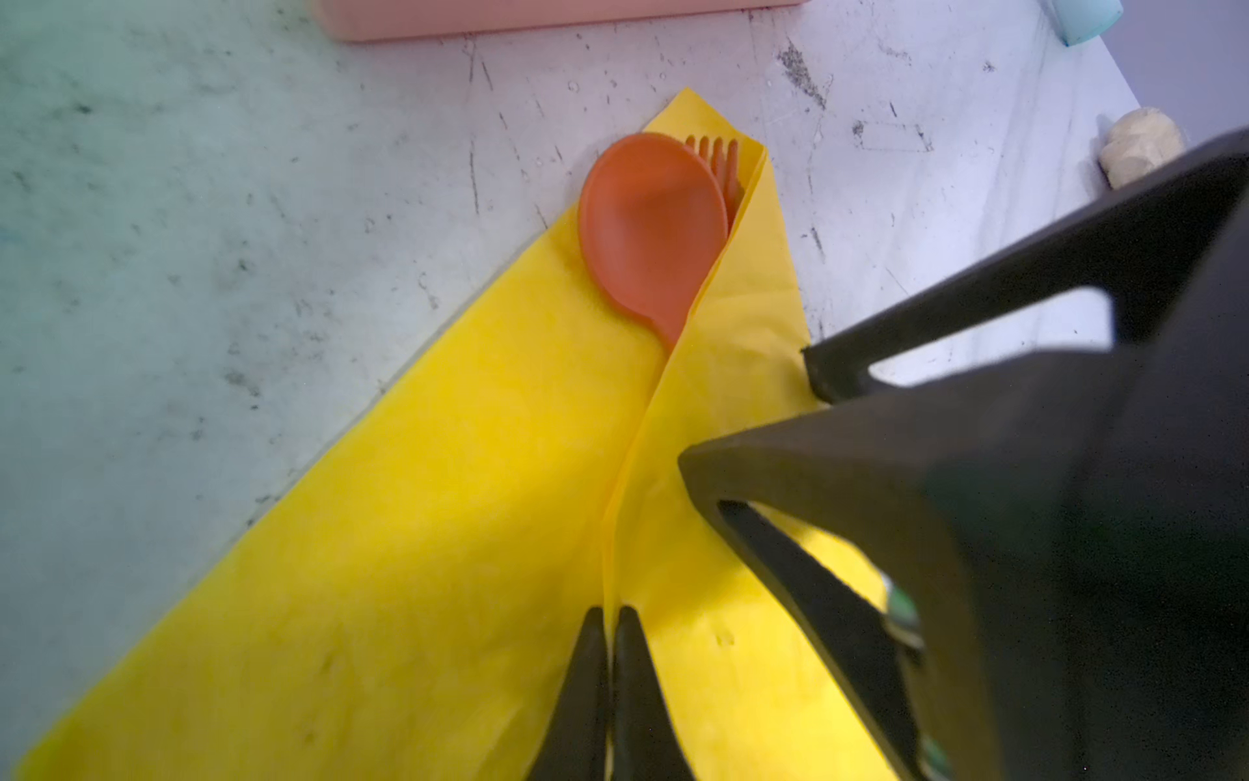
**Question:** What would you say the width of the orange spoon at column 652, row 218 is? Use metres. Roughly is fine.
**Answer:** ~0.04 metres

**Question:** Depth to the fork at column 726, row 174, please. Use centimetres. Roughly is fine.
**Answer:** ~12 centimetres

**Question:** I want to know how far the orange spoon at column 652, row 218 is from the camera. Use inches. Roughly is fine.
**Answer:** ~4 inches

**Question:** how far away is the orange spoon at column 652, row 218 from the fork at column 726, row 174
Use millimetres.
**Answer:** ~28 millimetres

